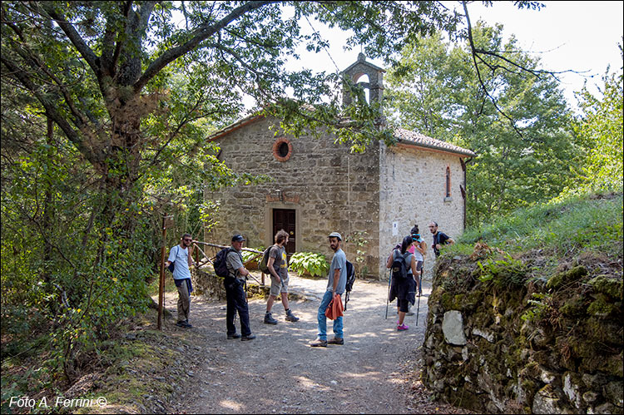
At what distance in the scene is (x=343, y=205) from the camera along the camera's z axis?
11797mm

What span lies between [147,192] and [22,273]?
3.15 metres

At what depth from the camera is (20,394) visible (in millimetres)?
3990

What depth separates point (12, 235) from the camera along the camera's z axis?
404 centimetres

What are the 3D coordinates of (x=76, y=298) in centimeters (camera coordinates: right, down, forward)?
(-279, 107, 481)

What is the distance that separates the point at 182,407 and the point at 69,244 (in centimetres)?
216

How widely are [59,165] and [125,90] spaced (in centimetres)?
165

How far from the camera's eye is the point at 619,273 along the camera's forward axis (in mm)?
2926

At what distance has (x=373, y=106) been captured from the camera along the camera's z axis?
691 cm

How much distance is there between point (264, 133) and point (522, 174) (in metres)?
14.0

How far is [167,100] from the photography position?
549 centimetres

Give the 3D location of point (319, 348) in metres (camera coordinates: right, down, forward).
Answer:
(0.11, 2.10, 6.07)

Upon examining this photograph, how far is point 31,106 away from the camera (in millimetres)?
5219

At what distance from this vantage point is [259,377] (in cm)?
499

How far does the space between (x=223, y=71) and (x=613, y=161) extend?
6.20 metres

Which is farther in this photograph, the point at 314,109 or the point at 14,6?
the point at 314,109

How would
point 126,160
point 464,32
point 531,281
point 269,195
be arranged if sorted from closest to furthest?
point 531,281, point 126,160, point 464,32, point 269,195

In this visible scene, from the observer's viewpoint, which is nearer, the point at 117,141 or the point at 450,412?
the point at 450,412

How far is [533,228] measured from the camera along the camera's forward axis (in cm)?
463

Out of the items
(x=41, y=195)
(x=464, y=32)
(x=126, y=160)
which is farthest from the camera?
(x=464, y=32)

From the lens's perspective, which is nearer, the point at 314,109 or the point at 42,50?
the point at 42,50

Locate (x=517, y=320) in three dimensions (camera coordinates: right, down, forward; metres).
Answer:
(1.76, 0.97, 3.50)

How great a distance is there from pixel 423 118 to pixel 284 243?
797 inches
